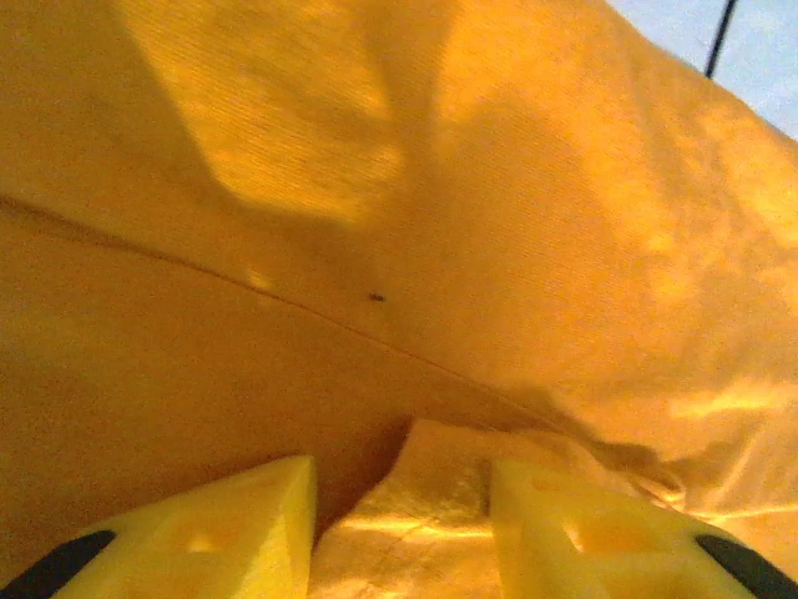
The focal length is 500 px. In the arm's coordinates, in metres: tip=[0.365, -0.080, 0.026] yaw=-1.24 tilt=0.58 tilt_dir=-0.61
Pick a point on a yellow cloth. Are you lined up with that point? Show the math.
Yellow cloth: at (308, 225)
Going straight down, the gripper lands at: (399, 477)
Gap right in the picture: about -0.015 m
Gap up in the picture: about 0.049 m
Picture right, in the arm's axes = (cos(yaw), sin(yaw)) = (cos(-1.24), sin(-1.24)) = (0.325, -0.946)
Picture up, in the arm's axes = (-sin(yaw), cos(yaw)) = (0.946, 0.325)
Move = gap right * picture right + gap up * picture up = -0.015 * (0.325, -0.946) + 0.049 * (0.946, 0.325) = (0.041, 0.030) m
New position = tip + move = (0.365, -0.080) + (0.041, 0.030) = (0.406, -0.050) m
Length of the move = sqrt(0.041^2 + 0.030^2) = 0.051 m
Lined up (within 0.02 m)? 0.051 >= 0.02, so no
